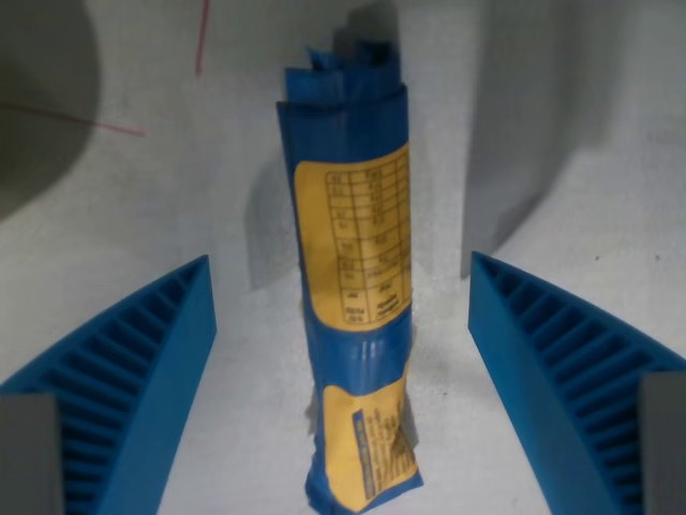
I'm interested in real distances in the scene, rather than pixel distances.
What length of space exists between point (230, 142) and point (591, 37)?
0.354 ft

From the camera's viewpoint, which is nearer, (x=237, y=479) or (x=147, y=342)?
(x=147, y=342)

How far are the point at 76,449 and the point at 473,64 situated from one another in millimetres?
147

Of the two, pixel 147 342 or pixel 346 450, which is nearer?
pixel 147 342

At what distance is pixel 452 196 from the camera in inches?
8.01

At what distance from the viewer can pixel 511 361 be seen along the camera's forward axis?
12.8cm

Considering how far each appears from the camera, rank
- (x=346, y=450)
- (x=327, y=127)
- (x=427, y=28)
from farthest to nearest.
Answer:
(x=346, y=450)
(x=427, y=28)
(x=327, y=127)

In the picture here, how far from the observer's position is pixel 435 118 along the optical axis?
0.634ft

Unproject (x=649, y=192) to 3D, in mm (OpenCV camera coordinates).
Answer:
(94, -22, 204)

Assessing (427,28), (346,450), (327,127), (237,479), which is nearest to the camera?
(327,127)

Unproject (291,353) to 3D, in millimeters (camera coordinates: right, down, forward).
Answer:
(-19, 31, 226)

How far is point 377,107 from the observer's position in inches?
6.22

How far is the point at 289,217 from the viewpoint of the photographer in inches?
8.09

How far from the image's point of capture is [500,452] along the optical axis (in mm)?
244

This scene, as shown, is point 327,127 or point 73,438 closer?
point 73,438

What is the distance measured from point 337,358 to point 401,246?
40mm

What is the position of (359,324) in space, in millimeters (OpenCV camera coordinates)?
(4, 17, 182)

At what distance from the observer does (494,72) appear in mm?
188

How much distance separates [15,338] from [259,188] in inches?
3.94

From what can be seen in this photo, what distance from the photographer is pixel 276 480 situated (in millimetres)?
248

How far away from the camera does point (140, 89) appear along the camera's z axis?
0.620 feet

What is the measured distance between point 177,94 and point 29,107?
0.142ft

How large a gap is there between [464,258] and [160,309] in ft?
0.369
